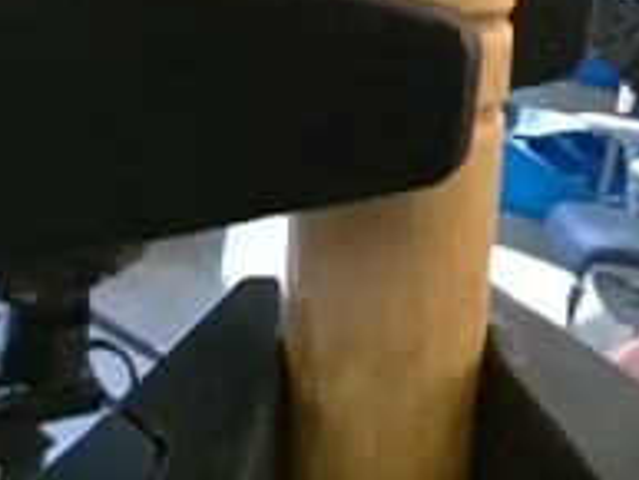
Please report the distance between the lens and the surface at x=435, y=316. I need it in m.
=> It's roughly 0.086 metres from the lens.
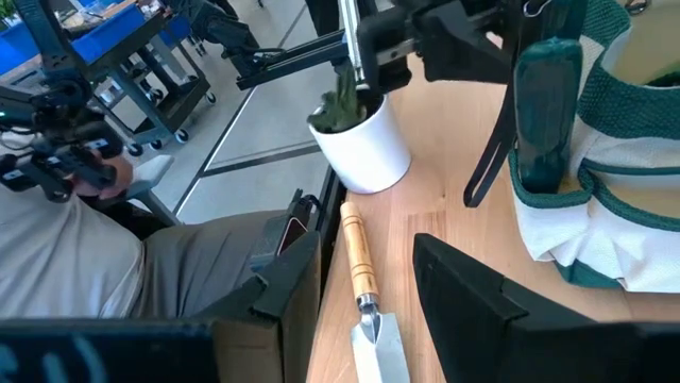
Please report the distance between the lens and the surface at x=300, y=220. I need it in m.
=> It's roughly 0.283 metres from the lens.
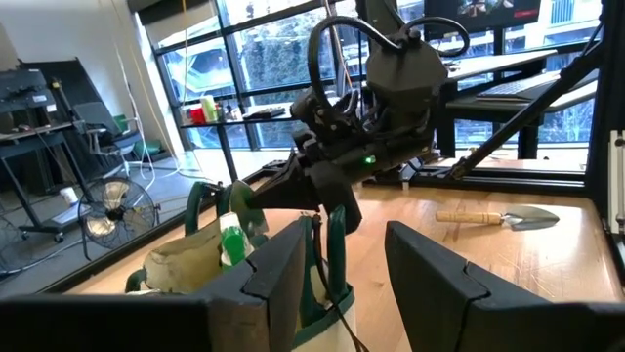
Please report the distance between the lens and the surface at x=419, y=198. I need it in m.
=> It's roughly 0.624 metres from the lens.
